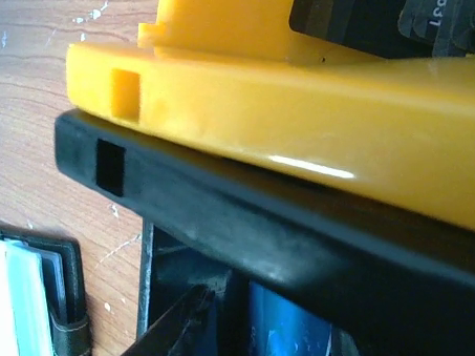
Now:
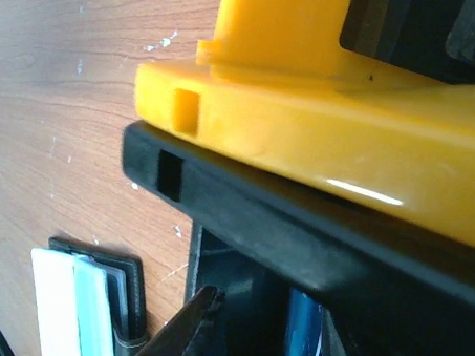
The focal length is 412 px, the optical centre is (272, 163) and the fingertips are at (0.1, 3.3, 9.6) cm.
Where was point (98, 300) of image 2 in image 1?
[33, 286]
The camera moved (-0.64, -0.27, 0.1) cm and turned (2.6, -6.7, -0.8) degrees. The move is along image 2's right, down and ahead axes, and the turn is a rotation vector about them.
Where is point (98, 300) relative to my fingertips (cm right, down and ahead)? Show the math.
In image 1: (33, 286)
Lens distortion: small
With the camera's turn undone = (33, 286) rotated by (-2.6, 6.7, 0.8) degrees = (89, 296)
Parallax in x = 89 − 98 = -9 px, too small to triangulate
Estimated depth ≈ 24.1 cm
Right of the camera = (x − centre x) × depth ÷ focal length = (98 − 272) × 24.1 ÷ 412 = -10.2 cm
Down from the camera = (y − centre y) × depth ÷ focal length = (300 − 163) × 24.1 ÷ 412 = 8.0 cm
From the fingertips = (right, down, depth) − fingertips = (-10.2, 8.0, 24.1) − (0.1, 3.3, 9.6) = (-10.3, 4.7, 14.5) cm
Between the fingers? no
